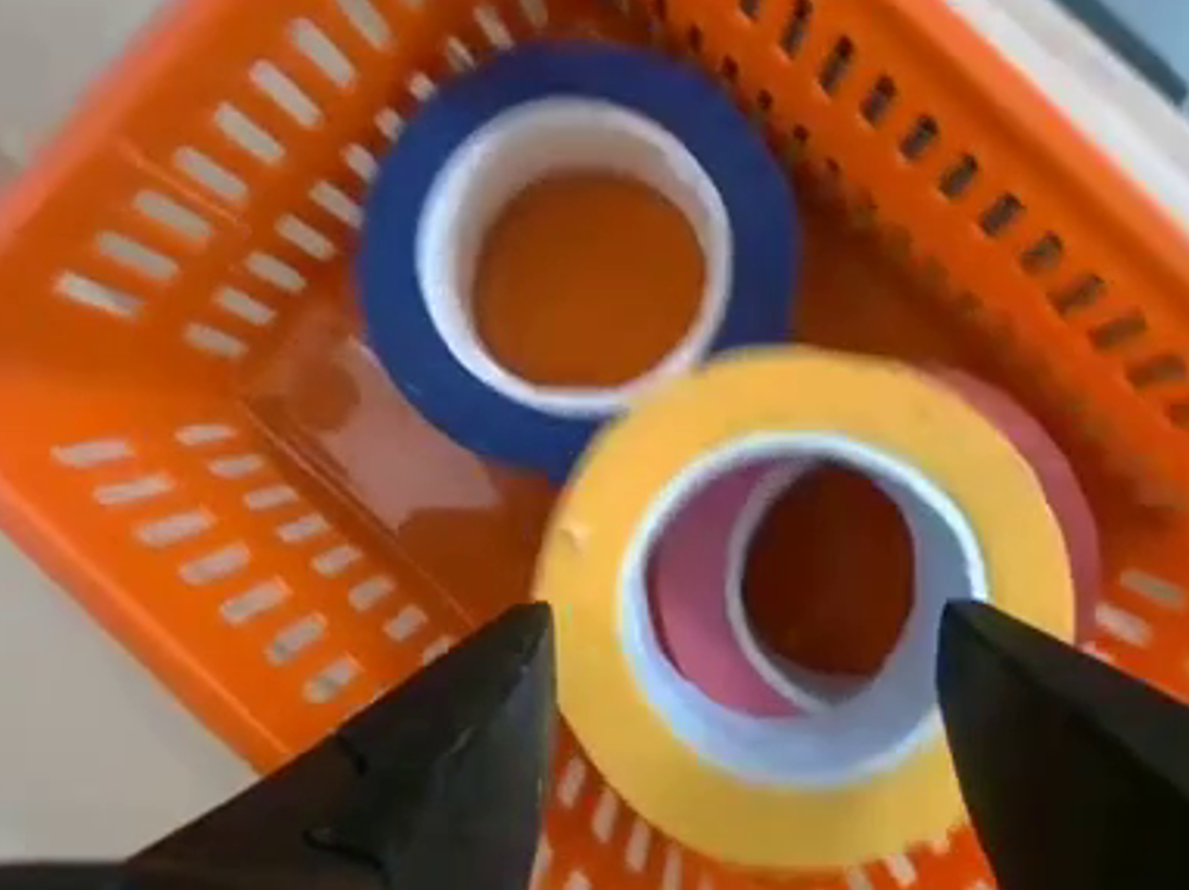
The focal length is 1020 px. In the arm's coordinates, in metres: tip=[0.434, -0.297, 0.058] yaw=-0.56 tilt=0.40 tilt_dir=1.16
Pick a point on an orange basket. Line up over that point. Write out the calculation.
Orange basket: at (132, 378)
Spot straight below the gripper: (762, 615)
Offset right in the image: about -0.089 m
Offset up in the image: about 0.033 m
Image right, in the arm's axes = (cos(yaw), sin(yaw)) = (cos(-0.56), sin(-0.56)) = (0.847, -0.531)
Image up, in the arm's axes = (-sin(yaw), cos(yaw)) = (0.531, 0.847)
Move = offset right * image right + offset up * image up = -0.089 * (0.847, -0.531) + 0.033 * (0.531, 0.847) = (-0.058, 0.075) m
Target = tip + move = (0.434, -0.297) + (-0.058, 0.075) = (0.376, -0.222) m
Distance to move = sqrt((-0.058)^2 + 0.075^2) = 0.095 m
Lined up before moving (within 0.02 m)? 0.095 >= 0.02, so no
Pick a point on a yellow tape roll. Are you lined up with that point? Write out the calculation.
Yellow tape roll: at (789, 795)
Spot straight below the gripper: (762, 615)
Offset right in the image: about 0.003 m
Offset up in the image: about -0.018 m
Image right, in the arm's axes = (cos(yaw), sin(yaw)) = (cos(-0.56), sin(-0.56)) = (0.847, -0.531)
Image up, in the arm's axes = (-sin(yaw), cos(yaw)) = (0.531, 0.847)
Move = offset right * image right + offset up * image up = 0.003 * (0.847, -0.531) + (-0.018) * (0.531, 0.847) = (-0.007, -0.017) m
Target = tip + move = (0.434, -0.297) + (-0.007, -0.017) = (0.427, -0.314) m
Distance to move = sqrt((-0.007)^2 + (-0.017)^2) = 0.018 m
Lined up (within 0.02 m)? 0.018 < 0.02, so yes
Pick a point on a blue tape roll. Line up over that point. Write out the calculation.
Blue tape roll: at (518, 434)
Spot straight below the gripper: (762, 615)
Offset right in the image: about -0.034 m
Offset up in the image: about 0.025 m
Image right, in the arm's axes = (cos(yaw), sin(yaw)) = (cos(-0.56), sin(-0.56)) = (0.847, -0.531)
Image up, in the arm's axes = (-sin(yaw), cos(yaw)) = (0.531, 0.847)
Move = offset right * image right + offset up * image up = -0.034 * (0.847, -0.531) + 0.025 * (0.531, 0.847) = (-0.016, 0.039) m
Target = tip + move = (0.434, -0.297) + (-0.016, 0.039) = (0.418, -0.258) m
Distance to move = sqrt((-0.016)^2 + 0.039^2) = 0.042 m
Lined up before moving (within 0.02 m)? 0.042 >= 0.02, so no
